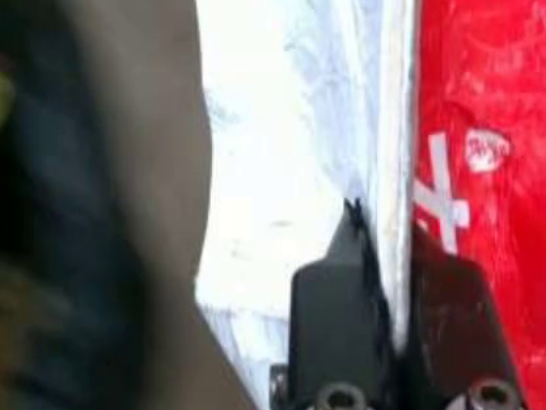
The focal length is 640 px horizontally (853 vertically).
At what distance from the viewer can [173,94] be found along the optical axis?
0.60 m

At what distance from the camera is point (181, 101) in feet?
1.97

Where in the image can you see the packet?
(496, 39)

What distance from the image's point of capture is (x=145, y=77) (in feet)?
2.04

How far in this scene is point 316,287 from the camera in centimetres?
11.2
